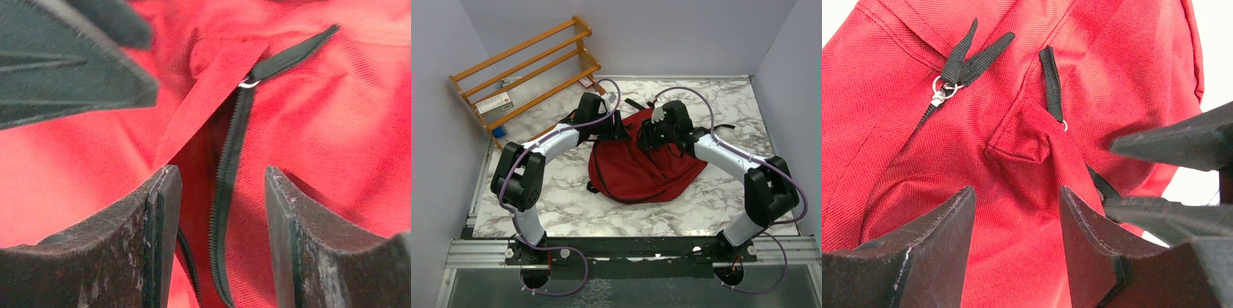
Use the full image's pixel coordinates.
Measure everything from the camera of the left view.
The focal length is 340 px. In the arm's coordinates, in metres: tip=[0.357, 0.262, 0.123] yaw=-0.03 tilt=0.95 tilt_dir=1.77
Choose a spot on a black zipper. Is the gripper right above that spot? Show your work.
Black zipper: pixel (228, 151)
Spot straight below the gripper: (231, 170)
Error right in the picture ≈ -0.002 m
Error up in the picture ≈ 0.009 m
Picture right, in the arm's axes = (cos(yaw), sin(yaw)) = (cos(-0.03), sin(-0.03)) = (1.000, -0.030)
Picture up, in the arm's axes = (-sin(yaw), cos(yaw)) = (0.030, 1.000)
Move = error right · picture right + error up · picture up = -0.002 · (1.000, -0.030) + 0.009 · (0.030, 1.000) = (-0.002, 0.009) m
Target = tip + move = (0.357, 0.262) + (-0.002, 0.009) = (0.355, 0.271) m
Length of the move = √((-0.002)² + 0.009²) = 0.009 m
Lined up (within 0.02 m)? 0.009 < 0.02, so yes
